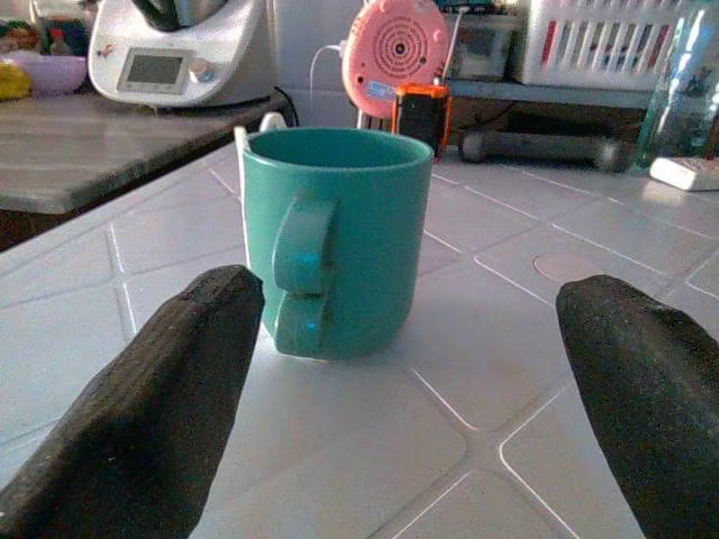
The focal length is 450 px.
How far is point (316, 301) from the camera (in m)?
0.158
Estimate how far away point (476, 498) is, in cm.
14.9
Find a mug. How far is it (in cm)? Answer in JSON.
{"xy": [336, 237], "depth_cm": 16.6}
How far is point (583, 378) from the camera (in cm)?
9.2
